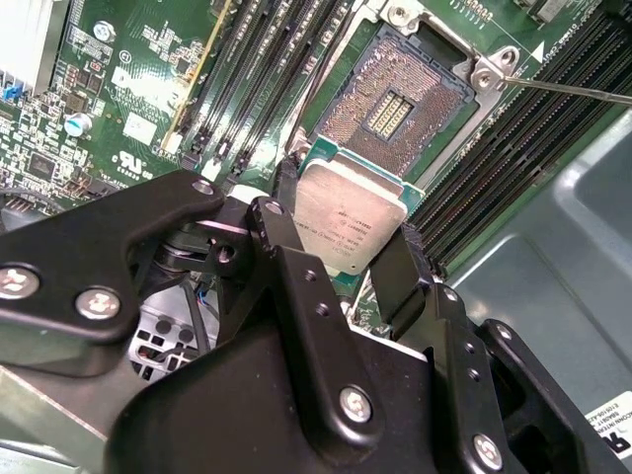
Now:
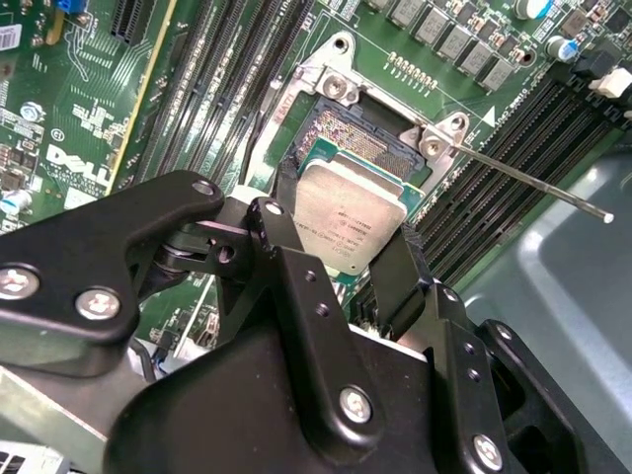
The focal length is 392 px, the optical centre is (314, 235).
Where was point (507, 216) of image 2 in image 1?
[545, 155]
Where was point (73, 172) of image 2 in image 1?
[136, 96]
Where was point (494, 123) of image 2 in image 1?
[542, 59]
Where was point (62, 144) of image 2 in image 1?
[128, 67]
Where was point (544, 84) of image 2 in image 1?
[594, 18]
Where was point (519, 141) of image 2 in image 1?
[564, 78]
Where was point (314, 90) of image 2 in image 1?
[378, 17]
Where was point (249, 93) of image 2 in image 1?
[315, 19]
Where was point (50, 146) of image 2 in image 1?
[117, 68]
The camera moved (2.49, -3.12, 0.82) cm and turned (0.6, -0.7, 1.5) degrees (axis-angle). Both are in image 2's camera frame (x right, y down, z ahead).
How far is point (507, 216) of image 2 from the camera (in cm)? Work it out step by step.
Same point in image 1: (545, 155)
Lens distortion: small
Corrected for the turn = (545, 155) rotated by (-0.6, 0.7, -1.5) degrees = (549, 153)
Parallax in y = 153 - 216 = -63 px
Pixels from centre = 153 - 235 = -82 px
Depth = (focal length * move down - pixels from centre * move ahead) / parallax = (392 * (-3.12) - (-82) * 0.82) / (-63) = (-1223.04 - (-67.24)) / (-63) = -1155.8 / (-63) = 18.3 cm
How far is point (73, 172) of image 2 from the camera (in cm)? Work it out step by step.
Same point in image 1: (136, 96)
Lens distortion: small
Corrected for the turn = (136, 96) rotated by (-0.6, 0.7, -1.5) degrees = (139, 106)
Parallax in x = 139 - 73 = 66 px
Pixels from centre = 139 - 314 = -175 px
Depth = (focal length * move right - pixels from centre * move ahead) / parallax = (392 * 2.49 - (-175) * 0.82) / 66 = (976.08 - (-143.5)) / 66 = 1119.58 / 66 = 17.0 cm
